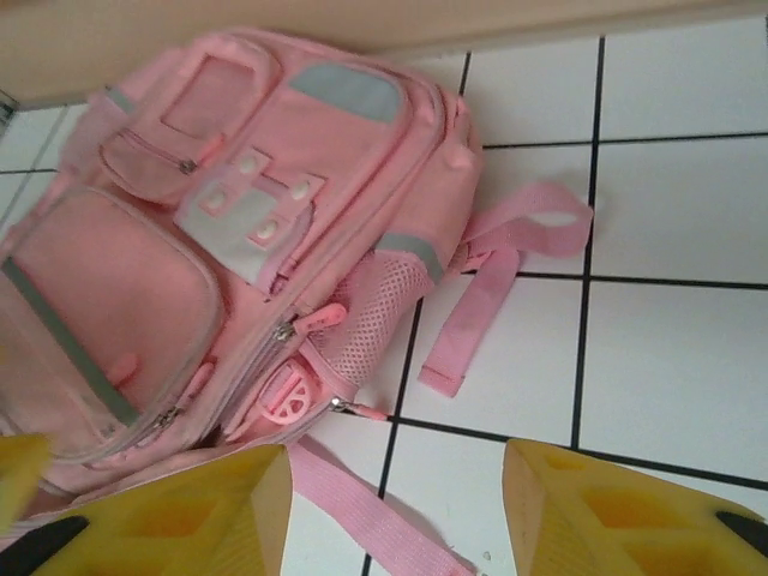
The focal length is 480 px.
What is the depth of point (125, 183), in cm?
37.8
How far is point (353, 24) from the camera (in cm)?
42.7
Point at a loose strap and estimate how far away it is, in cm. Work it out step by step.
Location: (360, 504)
Edges: (355, 541), (389, 501)
Apparent size = sqrt((389 - 355)^2 + (541 - 501)^2) = 52 px
Real size: about 2.9 cm
Distance from the camera = focal length * real size / apparent size = 480 * 2.9 / 52 = 26.8 cm
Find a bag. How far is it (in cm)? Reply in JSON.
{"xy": [240, 228], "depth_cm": 30.8}
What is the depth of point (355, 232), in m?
0.281
